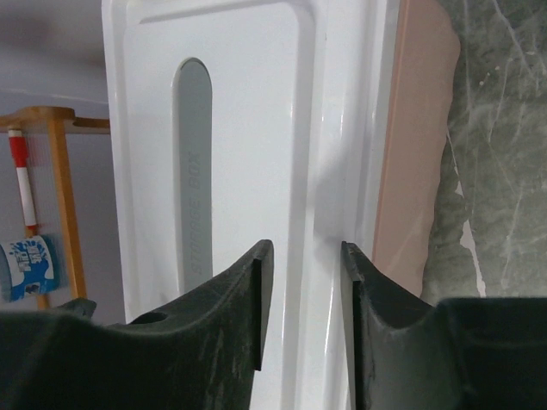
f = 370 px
how far do I still have to push forward to be even with the red-and-white tube at pixel column 23, row 181
(Unit: cm) 20.6 cm
What's the remaining forward stroke to the small blue-labelled jar at pixel column 15, row 270? (Unit: cm) 10.5 cm
You're trying to reach the red-and-white tube at pixel column 23, row 181. Move left or right? left
Am I, at my fingertips, closer than 16 cm to the tub at pixel column 416, row 172? yes
